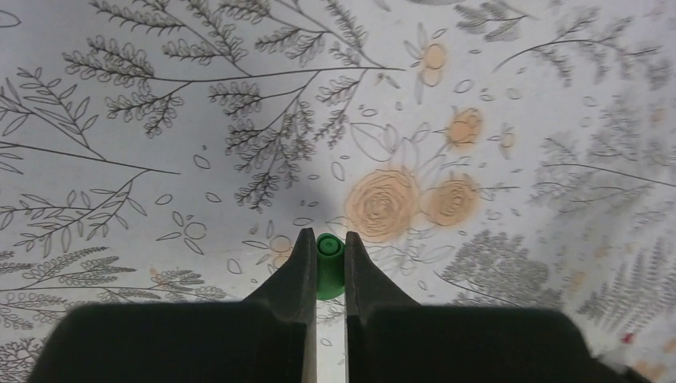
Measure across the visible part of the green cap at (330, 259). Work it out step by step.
Real size ≈ 2.7 cm
Edges: (330, 234), (330, 298)
Apparent size = 298 - 234 = 64 px
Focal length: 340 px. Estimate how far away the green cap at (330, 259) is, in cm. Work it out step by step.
Distance from the camera = focal length * real size / apparent size = 340 * 2.7 / 64 = 14.3 cm
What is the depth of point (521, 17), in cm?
15.5
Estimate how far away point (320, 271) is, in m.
0.132
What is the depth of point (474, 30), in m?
0.150
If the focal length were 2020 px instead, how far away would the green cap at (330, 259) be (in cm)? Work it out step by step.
Distance from the camera = focal length * real size / apparent size = 2020 * 2.7 / 64 = 85.2 cm
